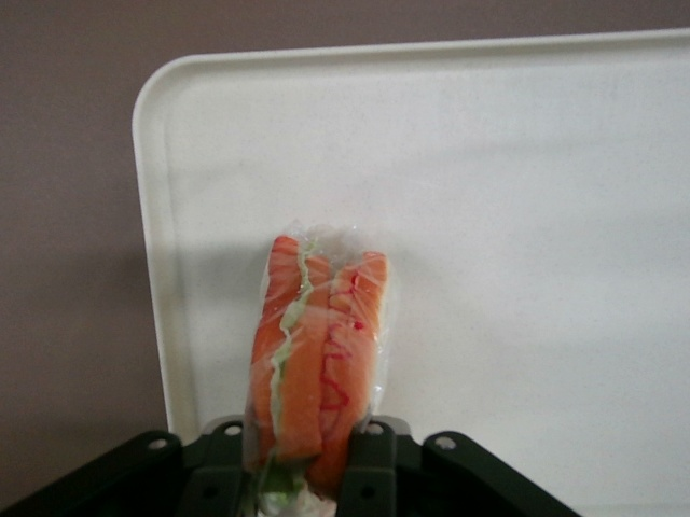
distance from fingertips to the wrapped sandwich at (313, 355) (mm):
53
